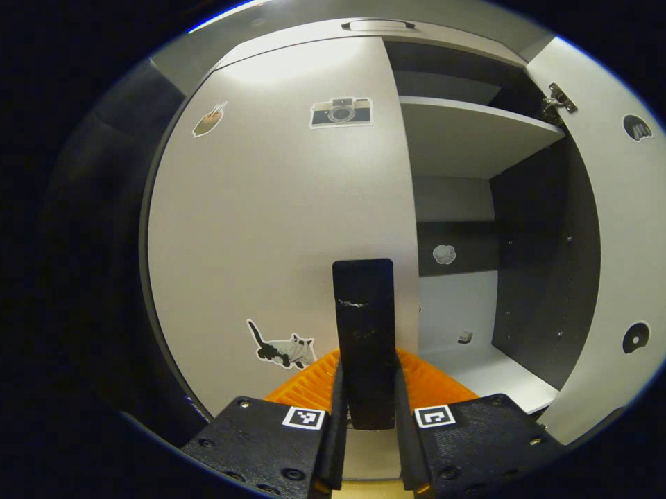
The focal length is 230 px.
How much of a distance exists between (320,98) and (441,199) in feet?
1.113

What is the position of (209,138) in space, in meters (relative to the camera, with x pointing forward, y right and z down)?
(0.159, -0.121, -0.116)

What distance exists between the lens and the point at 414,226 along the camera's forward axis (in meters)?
0.130

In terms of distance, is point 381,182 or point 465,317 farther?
point 465,317

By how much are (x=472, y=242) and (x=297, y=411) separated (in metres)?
0.443

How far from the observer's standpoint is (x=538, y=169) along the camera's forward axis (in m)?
0.202

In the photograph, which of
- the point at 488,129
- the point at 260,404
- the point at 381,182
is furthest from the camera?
the point at 488,129

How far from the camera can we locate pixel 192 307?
15.6 centimetres

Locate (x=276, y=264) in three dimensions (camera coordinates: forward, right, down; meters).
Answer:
(0.144, -0.038, 0.011)

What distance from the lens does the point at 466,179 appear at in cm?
37.6

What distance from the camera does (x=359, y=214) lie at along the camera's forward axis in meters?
0.136

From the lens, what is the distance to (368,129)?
0.450 ft

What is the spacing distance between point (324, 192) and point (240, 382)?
193mm

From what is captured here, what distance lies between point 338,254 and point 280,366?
107mm

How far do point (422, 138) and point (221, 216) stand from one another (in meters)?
0.260

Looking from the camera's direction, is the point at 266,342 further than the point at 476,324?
No

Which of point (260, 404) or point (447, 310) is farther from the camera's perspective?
point (447, 310)

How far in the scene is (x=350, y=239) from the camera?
13.6 cm

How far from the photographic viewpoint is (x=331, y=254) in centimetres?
13.8

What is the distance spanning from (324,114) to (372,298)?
0.155m

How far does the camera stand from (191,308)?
0.157m

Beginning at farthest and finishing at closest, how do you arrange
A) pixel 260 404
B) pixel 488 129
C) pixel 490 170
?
pixel 490 170 → pixel 488 129 → pixel 260 404

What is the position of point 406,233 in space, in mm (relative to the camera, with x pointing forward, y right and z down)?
(131, 45, -12)
